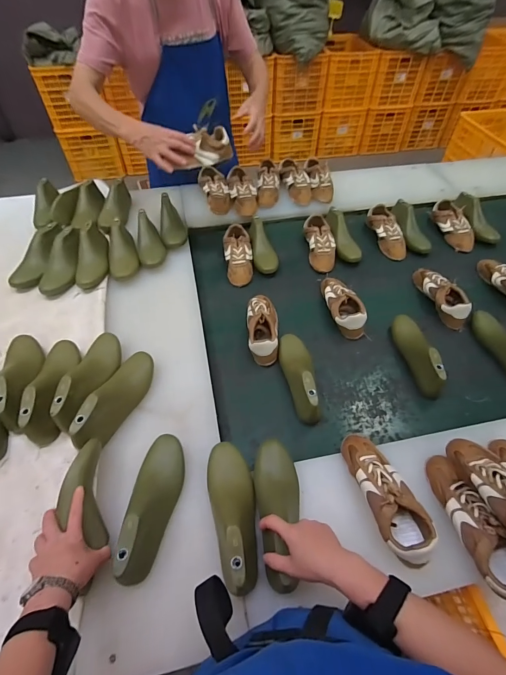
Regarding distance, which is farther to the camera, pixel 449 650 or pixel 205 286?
pixel 205 286

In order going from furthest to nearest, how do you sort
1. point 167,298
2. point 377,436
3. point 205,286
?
point 205,286, point 167,298, point 377,436

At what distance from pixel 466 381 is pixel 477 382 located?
3.3 centimetres

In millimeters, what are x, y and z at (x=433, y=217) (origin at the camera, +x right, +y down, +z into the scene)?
(635, -417, 1190)

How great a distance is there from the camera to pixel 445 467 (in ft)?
1.937

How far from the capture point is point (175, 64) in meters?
1.034

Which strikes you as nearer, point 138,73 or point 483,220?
point 138,73

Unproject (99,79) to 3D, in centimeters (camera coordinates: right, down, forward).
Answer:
(-41.4, -69.2, 95.2)

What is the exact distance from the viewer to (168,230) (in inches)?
41.37

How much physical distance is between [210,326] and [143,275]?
0.248 m

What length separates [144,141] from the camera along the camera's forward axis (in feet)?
2.881

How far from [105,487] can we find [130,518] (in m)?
0.117

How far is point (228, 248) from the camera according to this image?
1.035 metres

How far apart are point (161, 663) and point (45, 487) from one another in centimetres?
34.1

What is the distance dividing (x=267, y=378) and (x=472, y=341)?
55.1 centimetres

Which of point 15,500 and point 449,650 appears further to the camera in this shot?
point 15,500

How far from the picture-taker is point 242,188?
1.175 m

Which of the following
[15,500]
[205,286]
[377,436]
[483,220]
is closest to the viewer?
[15,500]

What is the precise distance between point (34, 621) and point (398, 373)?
30.60 inches

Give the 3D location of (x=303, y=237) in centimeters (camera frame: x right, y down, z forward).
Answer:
(17.0, -33.2, 114.3)

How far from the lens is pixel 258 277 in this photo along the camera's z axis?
104.8cm

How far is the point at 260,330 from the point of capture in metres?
0.846

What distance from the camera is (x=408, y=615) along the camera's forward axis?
0.351 m
